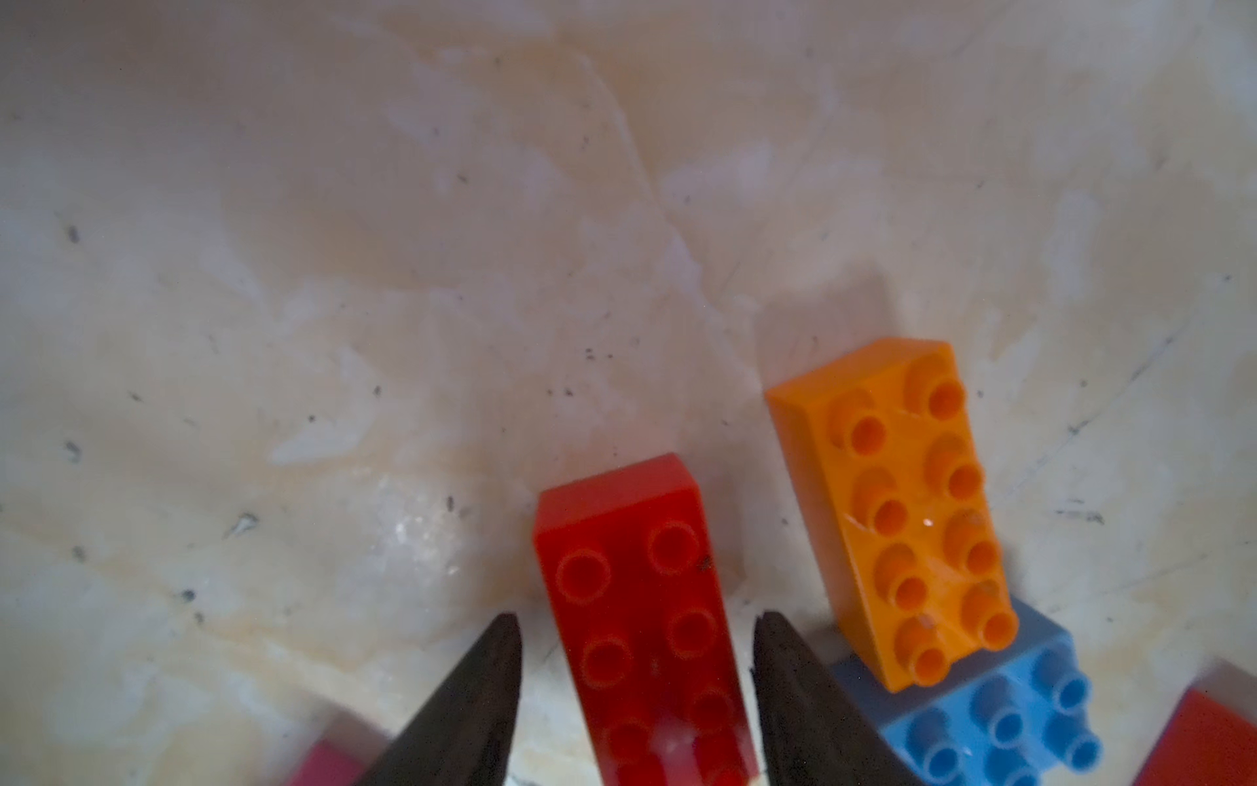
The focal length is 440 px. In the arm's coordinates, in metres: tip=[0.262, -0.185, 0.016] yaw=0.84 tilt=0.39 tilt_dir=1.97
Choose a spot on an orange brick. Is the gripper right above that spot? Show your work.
Orange brick: pixel (898, 504)
Going straight down, the gripper lands at: (633, 637)
Gap right in the image ≈ 0.049 m
Gap up in the image ≈ 0.031 m
Image right, in the arm's axes = (cos(yaw), sin(yaw)) = (cos(0.84), sin(0.84)) = (0.667, 0.745)
Image up, in the arm's axes = (-sin(yaw), cos(yaw)) = (-0.745, 0.667)
Move = gap right × image right + gap up × image up = 0.049 × (0.667, 0.745) + 0.031 × (-0.745, 0.667) = (0.010, 0.057) m
New position = tip + move = (0.262, -0.185) + (0.010, 0.057) = (0.272, -0.128) m
Distance to move = √(0.010² + 0.057²) = 0.058 m
Lined up (within 0.02 m)? 0.058 ≥ 0.02, so no
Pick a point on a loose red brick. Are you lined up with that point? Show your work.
Loose red brick: pixel (630, 578)
Going straight down, the gripper lands at: (633, 637)
Gap right in the image ≈ -0.003 m
Gap up in the image ≈ 0.021 m
Image right, in the arm's axes = (cos(yaw), sin(yaw)) = (cos(0.84), sin(0.84)) = (0.667, 0.745)
Image up, in the arm's axes = (-sin(yaw), cos(yaw)) = (-0.745, 0.667)
Move = gap right × image right + gap up × image up = -0.003 × (0.667, 0.745) + 0.021 × (-0.745, 0.667) = (-0.018, 0.012) m
New position = tip + move = (0.262, -0.185) + (-0.018, 0.012) = (0.244, -0.173) m
Distance to move = √((-0.018)² + 0.012²) = 0.022 m
Lined up (within 0.02 m)? 0.022 ≥ 0.02, so no
